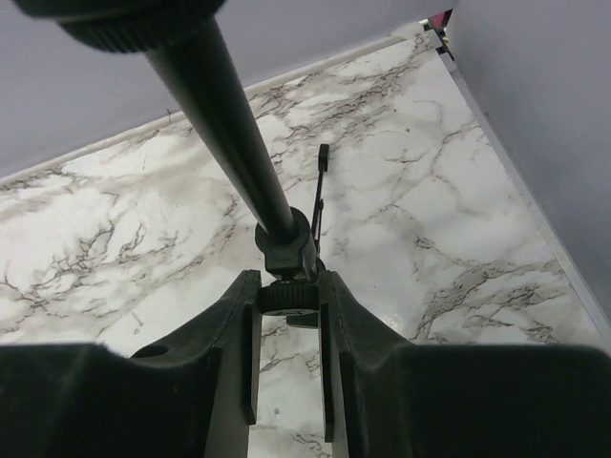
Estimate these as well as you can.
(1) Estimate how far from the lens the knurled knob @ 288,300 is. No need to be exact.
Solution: 127 millimeters
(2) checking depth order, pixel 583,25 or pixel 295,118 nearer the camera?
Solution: pixel 583,25
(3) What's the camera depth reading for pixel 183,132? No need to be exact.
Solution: 328 millimeters
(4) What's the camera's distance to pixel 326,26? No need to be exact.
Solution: 314 millimeters
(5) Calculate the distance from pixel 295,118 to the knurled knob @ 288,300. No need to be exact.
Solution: 229 millimeters
